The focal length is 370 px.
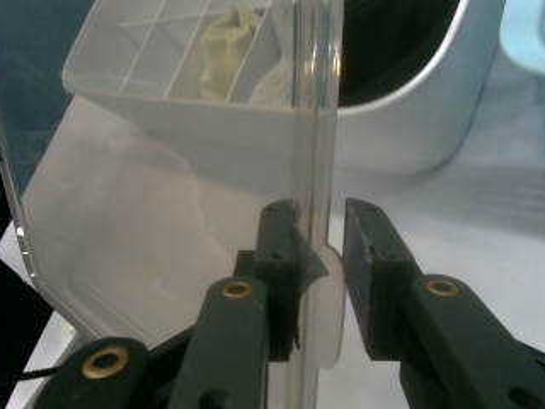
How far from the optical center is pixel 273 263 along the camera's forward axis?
7.6 cm

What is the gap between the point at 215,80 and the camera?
234 millimetres

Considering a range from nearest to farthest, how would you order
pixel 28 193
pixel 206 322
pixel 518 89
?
pixel 206 322
pixel 518 89
pixel 28 193

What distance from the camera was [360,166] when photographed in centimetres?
20.3

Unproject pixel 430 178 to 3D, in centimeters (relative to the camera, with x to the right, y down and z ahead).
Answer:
(8.3, -1.4, 19.1)

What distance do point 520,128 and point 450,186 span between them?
0.138ft

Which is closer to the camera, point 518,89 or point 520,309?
point 520,309

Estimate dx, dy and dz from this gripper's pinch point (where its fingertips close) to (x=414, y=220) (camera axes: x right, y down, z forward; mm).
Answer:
(61, 2, 76)

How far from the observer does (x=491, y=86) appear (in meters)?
0.189

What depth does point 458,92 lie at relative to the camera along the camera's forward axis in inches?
6.00

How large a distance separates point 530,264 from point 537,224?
0.019 meters

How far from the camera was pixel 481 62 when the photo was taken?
0.542 ft

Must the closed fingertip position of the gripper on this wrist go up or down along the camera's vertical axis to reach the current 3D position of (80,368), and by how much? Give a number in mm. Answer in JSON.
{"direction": "down", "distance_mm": 17}

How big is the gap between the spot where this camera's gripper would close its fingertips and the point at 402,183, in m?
0.106

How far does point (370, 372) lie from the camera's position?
0.176 meters

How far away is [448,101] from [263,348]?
134 millimetres

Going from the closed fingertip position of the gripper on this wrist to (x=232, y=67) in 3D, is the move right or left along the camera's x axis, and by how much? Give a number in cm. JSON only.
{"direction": "left", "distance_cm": 3.7}

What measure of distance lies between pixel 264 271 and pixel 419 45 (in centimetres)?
11.2

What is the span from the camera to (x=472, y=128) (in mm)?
187

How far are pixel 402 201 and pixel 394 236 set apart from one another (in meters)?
0.119

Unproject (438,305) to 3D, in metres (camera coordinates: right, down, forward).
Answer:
(0.029, 0.018, 0.063)

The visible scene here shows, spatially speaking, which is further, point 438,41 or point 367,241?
point 438,41

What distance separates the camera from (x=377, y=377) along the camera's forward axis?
17.3 cm

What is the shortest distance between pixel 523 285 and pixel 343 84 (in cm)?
11.5

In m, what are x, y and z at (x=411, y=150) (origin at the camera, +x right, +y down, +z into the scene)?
(0.064, -0.025, 0.167)

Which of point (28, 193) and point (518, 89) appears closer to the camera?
point (518, 89)

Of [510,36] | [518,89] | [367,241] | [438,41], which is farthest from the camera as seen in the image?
[518,89]
